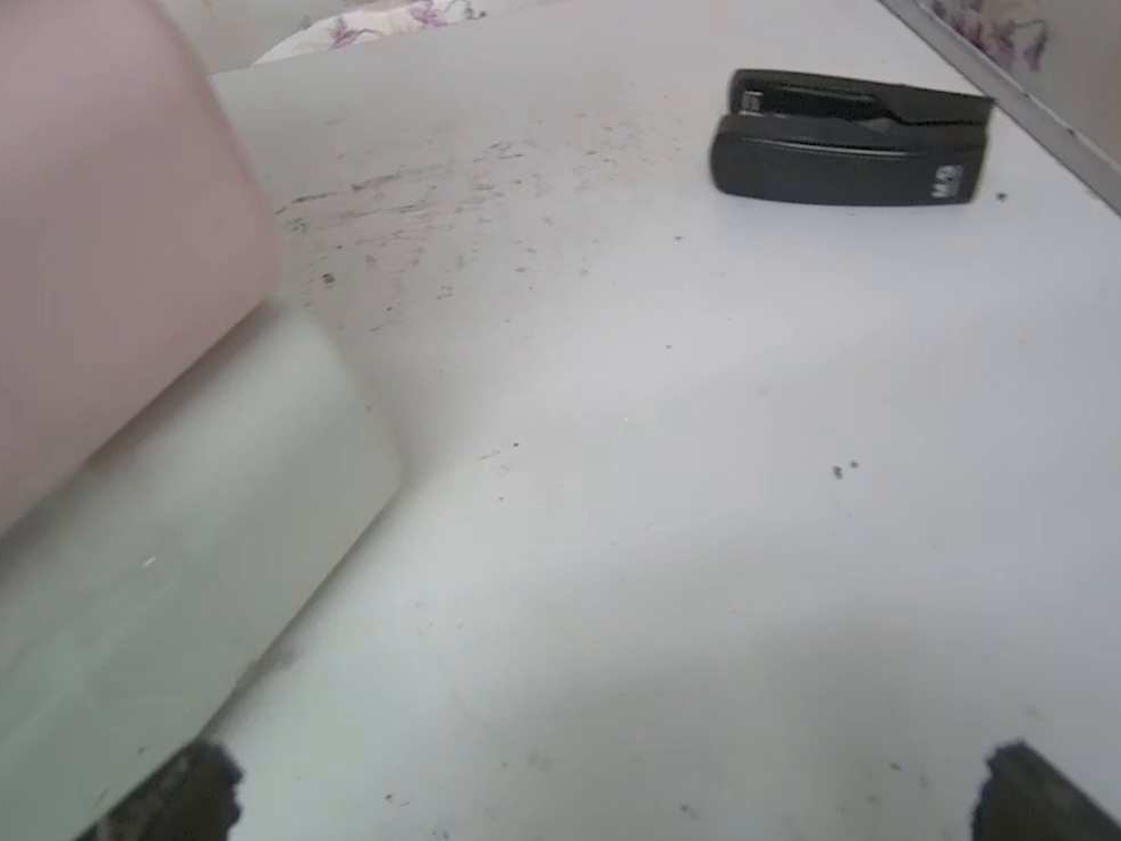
(1) What gripper opening do I need for the black stapler seen at <850, 140>?
Solution: About 4.9 centimeters
(2) What is the true length of the black stapler seen at <850, 140>, not its size in pixels?
Solution: About 9.8 centimeters
